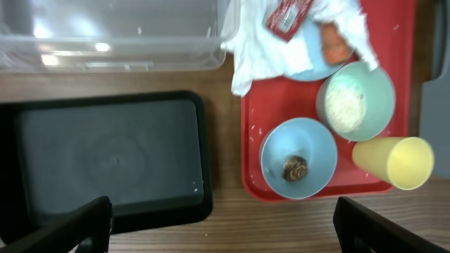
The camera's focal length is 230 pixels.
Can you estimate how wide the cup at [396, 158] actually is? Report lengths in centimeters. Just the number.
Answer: 7
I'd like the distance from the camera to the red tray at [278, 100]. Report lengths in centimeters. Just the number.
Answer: 37
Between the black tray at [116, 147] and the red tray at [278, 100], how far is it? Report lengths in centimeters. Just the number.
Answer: 26
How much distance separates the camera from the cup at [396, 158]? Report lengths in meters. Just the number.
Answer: 0.35
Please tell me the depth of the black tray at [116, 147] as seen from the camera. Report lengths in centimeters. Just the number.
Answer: 33
